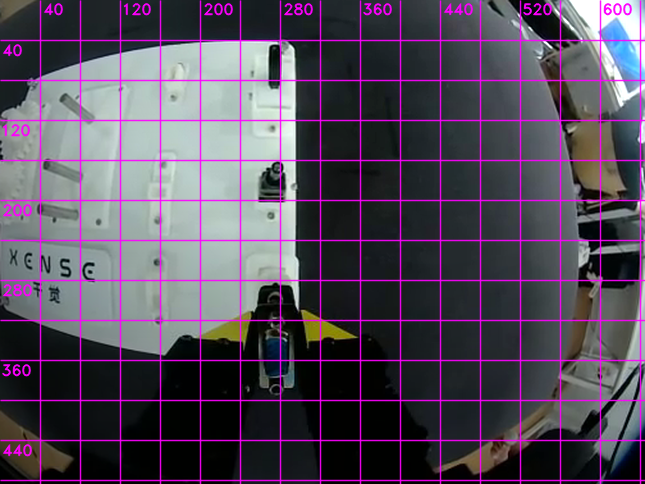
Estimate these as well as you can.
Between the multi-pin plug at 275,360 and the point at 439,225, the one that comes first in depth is the multi-pin plug at 275,360.
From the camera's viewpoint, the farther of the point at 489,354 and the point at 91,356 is the point at 489,354.
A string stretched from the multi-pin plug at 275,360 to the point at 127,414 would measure 183mm.
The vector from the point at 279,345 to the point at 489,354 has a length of 254mm.
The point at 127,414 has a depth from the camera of 154mm.
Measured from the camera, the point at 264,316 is 114mm away.
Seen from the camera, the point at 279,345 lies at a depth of 109mm.
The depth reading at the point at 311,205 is 194mm.
